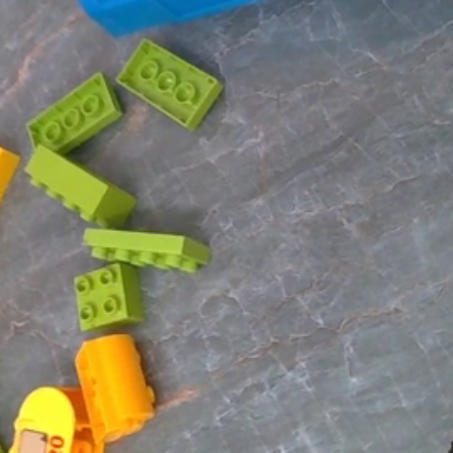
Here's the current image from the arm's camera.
In the camera image, is the small lime-green plastic brick located at column 154, row 249 up or down from the green brick located at column 157, row 77?
Answer: Down
Is the green brick located at column 157, row 77 wider than a width of 7.3 centimetres? Yes or no?
Answer: No
